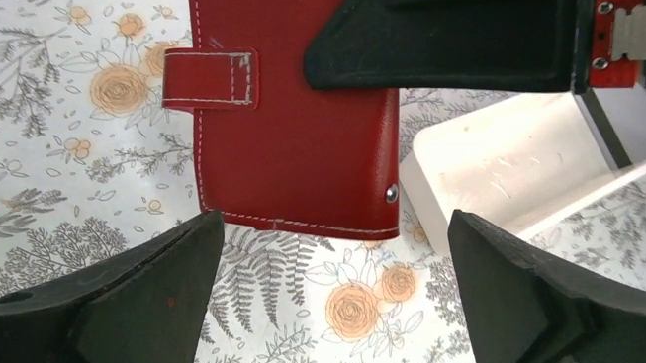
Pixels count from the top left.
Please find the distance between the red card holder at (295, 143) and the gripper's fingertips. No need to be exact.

31 mm.

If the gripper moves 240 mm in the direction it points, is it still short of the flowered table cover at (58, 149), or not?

No.

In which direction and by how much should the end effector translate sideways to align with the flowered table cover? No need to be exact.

Left: 197 mm.

